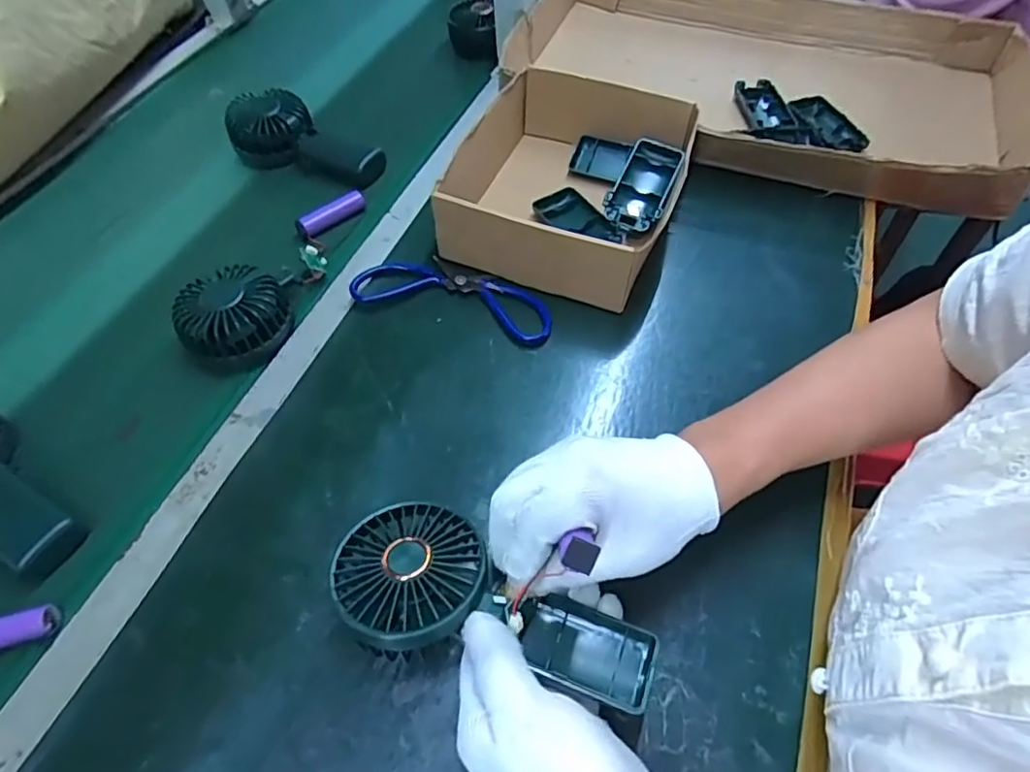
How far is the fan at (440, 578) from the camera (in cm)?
33.0
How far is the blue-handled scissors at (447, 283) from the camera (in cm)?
50.2
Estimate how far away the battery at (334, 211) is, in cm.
57.2
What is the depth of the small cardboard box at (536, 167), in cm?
53.7
